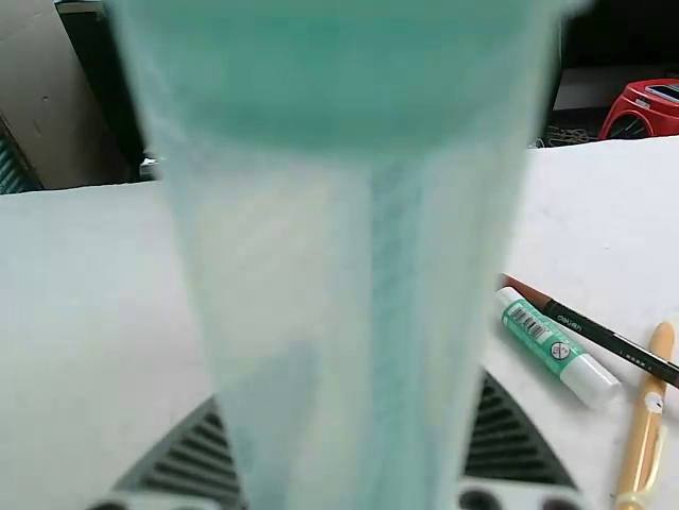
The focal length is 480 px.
The camera is separated from the yellow pen at (646, 414) by 9 inches.
Measured from the camera, the dark pen at (594, 336) is 10 inches away.
The extra depth of point (558, 292) over the glue stick at (552, 344) is 2 inches.
When point (646, 451) and point (140, 346) are compared by camera distance, the farther is point (140, 346).
In this image, point (529, 207) is behind point (155, 394) by roughly 5 inches.
